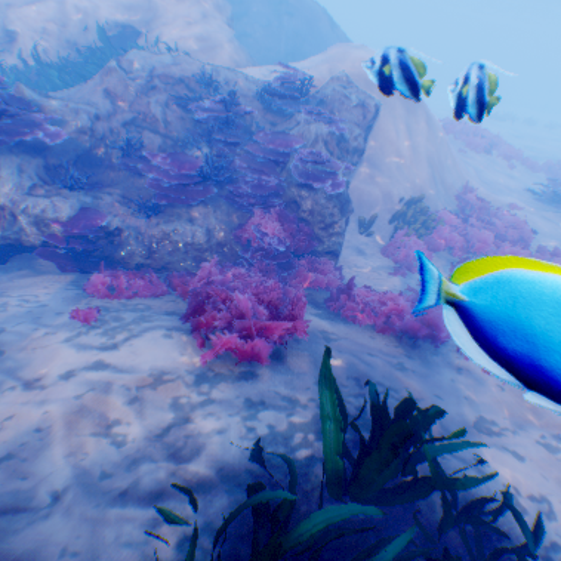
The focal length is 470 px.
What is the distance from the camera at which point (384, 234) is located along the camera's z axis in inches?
457

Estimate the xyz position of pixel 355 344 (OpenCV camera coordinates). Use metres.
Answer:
(1.04, 0.85, 6.46)

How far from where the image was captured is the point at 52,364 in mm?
4920

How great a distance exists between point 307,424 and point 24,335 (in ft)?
11.2

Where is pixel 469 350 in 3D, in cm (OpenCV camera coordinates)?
(61, 22, 150)

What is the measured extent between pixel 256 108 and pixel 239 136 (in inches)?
63.1

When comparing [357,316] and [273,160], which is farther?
[273,160]

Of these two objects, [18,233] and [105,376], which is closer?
[105,376]

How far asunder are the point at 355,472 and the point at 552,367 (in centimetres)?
294

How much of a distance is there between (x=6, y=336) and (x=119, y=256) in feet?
9.25

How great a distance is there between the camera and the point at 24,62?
1289 cm

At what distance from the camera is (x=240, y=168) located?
919 cm

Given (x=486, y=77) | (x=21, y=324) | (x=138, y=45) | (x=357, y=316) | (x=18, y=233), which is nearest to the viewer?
(x=486, y=77)

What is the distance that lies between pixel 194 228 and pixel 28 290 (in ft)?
8.82

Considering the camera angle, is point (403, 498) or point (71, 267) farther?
point (71, 267)

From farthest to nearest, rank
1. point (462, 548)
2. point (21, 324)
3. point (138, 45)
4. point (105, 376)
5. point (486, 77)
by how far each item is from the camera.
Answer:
1. point (138, 45)
2. point (21, 324)
3. point (105, 376)
4. point (486, 77)
5. point (462, 548)

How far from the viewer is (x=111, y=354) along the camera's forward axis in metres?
5.07

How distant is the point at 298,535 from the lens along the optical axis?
3026mm

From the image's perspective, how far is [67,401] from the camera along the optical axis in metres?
4.37

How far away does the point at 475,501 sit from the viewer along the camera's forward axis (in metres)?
4.03

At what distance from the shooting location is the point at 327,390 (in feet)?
11.5

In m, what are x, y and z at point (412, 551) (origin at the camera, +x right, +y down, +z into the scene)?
(1.01, 2.04, 3.65)

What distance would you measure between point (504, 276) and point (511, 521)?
3932 mm
